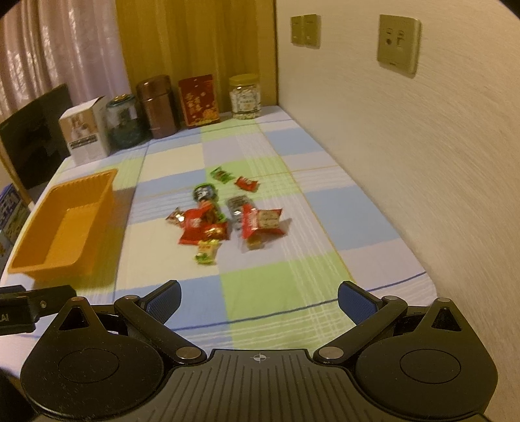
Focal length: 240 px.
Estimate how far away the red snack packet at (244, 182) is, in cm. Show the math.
Physical size ~ 4.3 cm
Edges: (236, 180), (257, 187)
Apparent size = sqrt((257 - 236)**2 + (187 - 180)**2) = 22 px
Depth = focal length * physical size / apparent size = 240 * 4.3 / 22 = 46.9 cm
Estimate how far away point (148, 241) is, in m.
0.391
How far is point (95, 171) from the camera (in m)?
0.593
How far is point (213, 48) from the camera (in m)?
0.623
